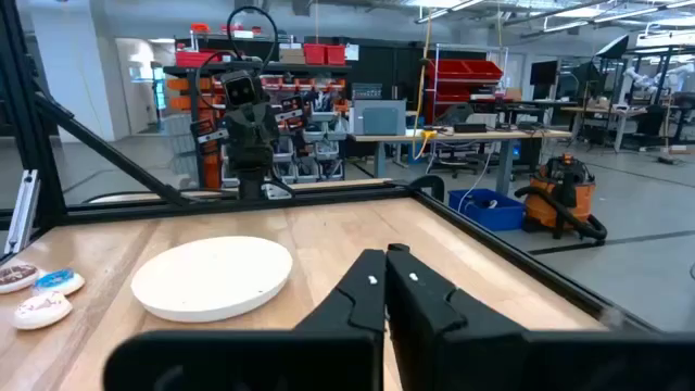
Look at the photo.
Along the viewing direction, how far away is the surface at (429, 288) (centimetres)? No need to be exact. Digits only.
7
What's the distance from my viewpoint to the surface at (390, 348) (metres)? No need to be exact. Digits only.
0.35
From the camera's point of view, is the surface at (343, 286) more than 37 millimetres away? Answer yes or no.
yes
